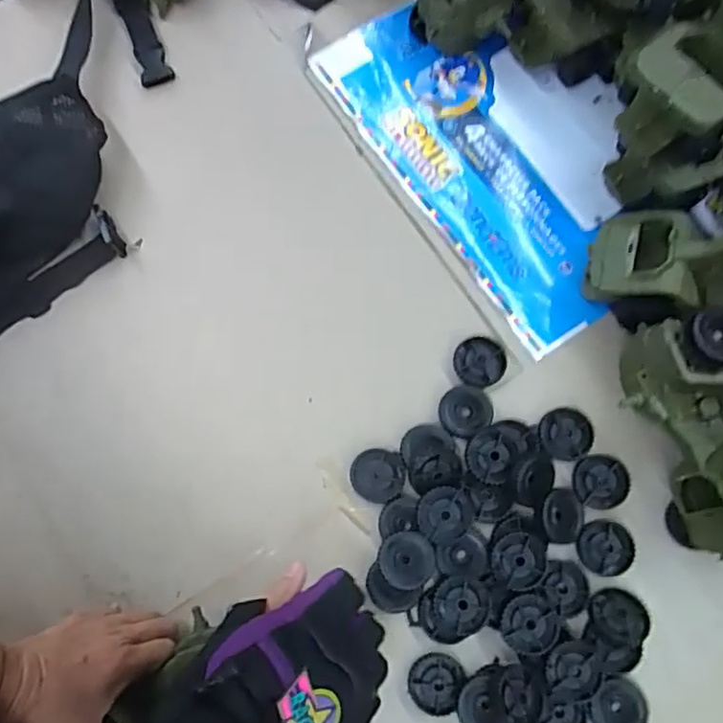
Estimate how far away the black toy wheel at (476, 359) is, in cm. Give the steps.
Endpoints: (452, 362), (507, 362)
True span: about 4.6 cm
Span in pixels = 507 - 452 = 55 px
Focal length: about 640 px
Depth = focal length * true span / span in pixels = 640 * 4.6 / 55 = 53.5 cm
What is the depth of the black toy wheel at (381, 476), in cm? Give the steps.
Endpoints: (377, 448), (377, 504)
True span: about 4.6 cm
Span in pixels = 504 - 448 = 56 px
Depth = focal length * true span / span in pixels = 640 * 4.6 / 56 = 52.6 cm
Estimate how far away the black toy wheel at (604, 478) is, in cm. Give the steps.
Endpoints: (572, 482), (630, 482)
True span: about 4.7 cm
Span in pixels = 630 - 572 = 58 px
Depth = focal length * true span / span in pixels = 640 * 4.7 / 58 = 51.9 cm
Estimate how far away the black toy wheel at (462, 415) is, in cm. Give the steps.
Endpoints: (437, 413), (494, 413)
True span: about 4.7 cm
Span in pixels = 494 - 437 = 57 px
Depth = focal length * true span / span in pixels = 640 * 4.7 / 57 = 52.8 cm
